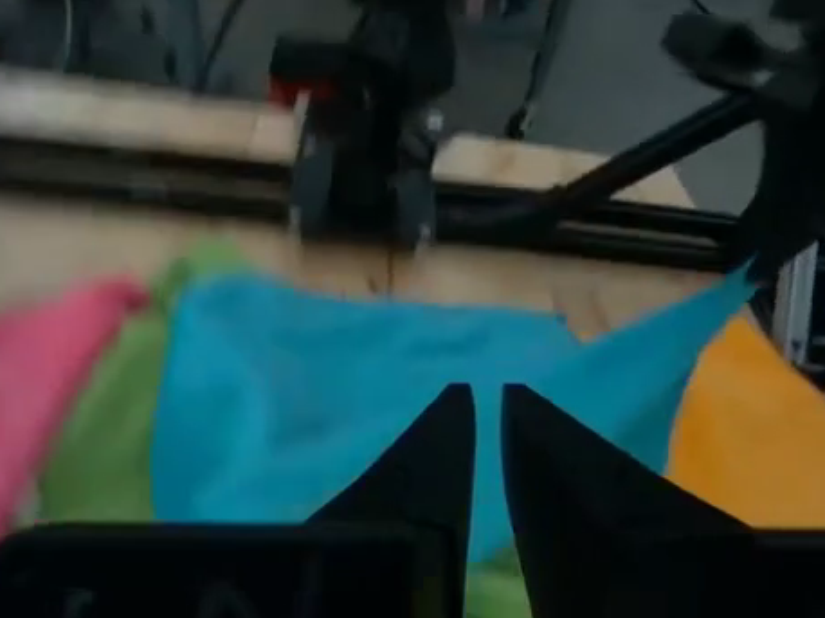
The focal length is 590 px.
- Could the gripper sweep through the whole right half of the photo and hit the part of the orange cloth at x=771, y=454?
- Yes.
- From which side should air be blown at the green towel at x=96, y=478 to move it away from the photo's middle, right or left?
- Right.
